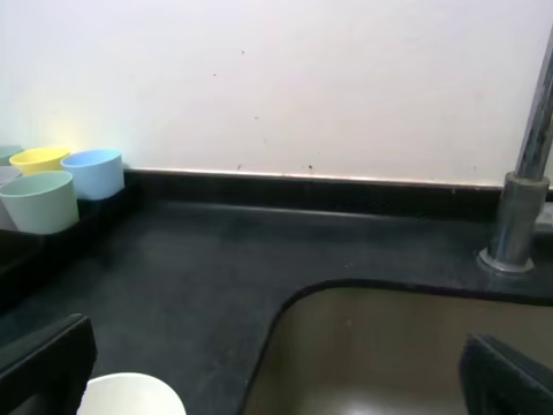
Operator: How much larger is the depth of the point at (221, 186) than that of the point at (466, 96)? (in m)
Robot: About 0.101 m.
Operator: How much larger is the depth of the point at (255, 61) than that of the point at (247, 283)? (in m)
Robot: About 0.081 m.
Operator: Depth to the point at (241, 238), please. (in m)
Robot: About 0.464 m.
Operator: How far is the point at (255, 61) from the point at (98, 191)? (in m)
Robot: About 0.266 m.
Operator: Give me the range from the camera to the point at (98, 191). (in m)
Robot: About 0.501 m.
